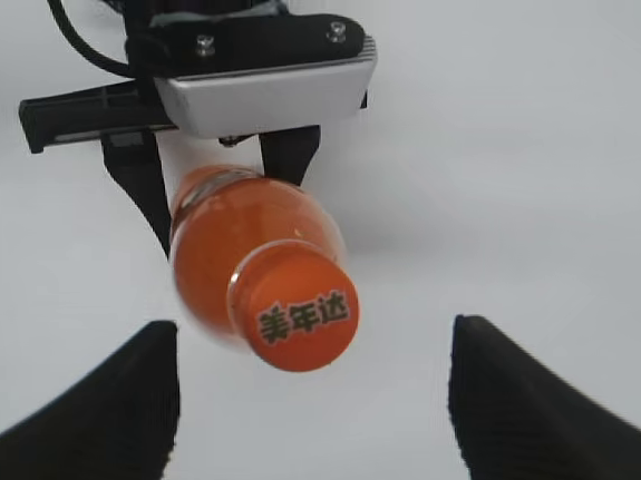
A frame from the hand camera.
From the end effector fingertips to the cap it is 1.5 cm.
